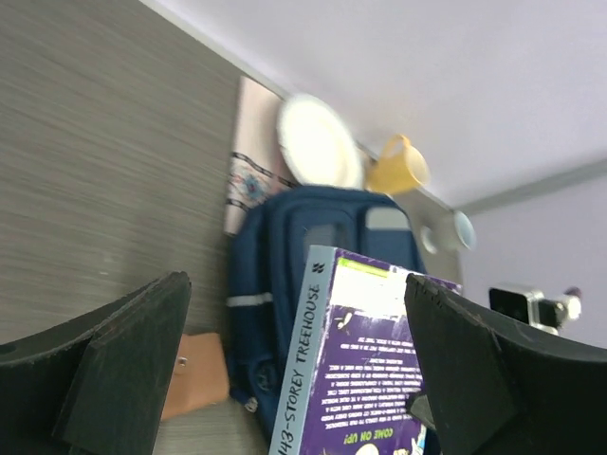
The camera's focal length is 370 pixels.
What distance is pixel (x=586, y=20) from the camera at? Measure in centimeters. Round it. 56 centimeters
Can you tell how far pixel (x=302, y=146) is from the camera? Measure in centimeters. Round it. 63 centimeters
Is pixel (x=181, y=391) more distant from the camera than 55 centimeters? No
